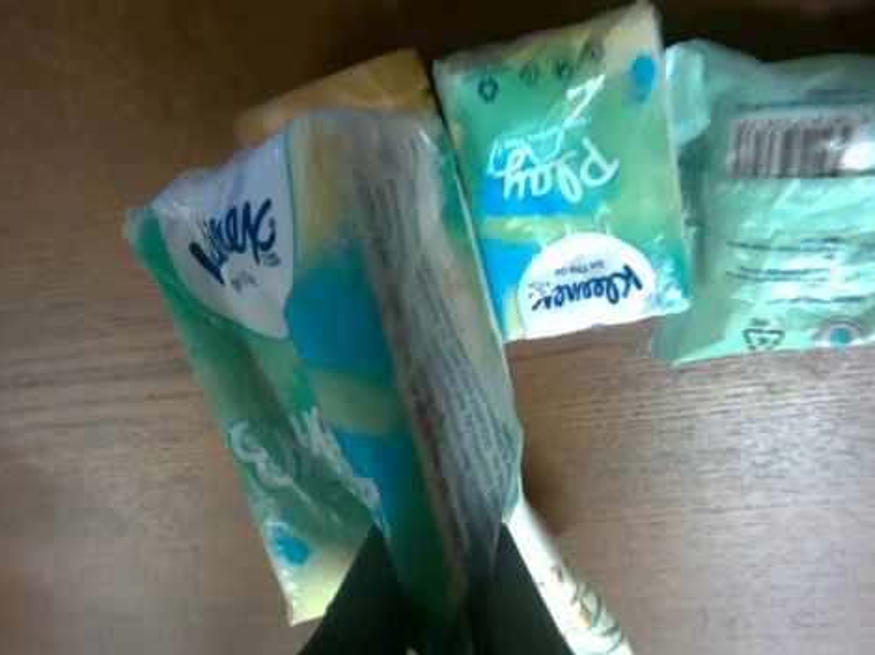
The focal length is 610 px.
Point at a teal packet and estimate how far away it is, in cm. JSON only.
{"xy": [859, 155], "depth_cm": 14.1}
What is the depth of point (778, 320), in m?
0.163
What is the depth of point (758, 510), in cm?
22.1
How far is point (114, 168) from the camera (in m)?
0.188
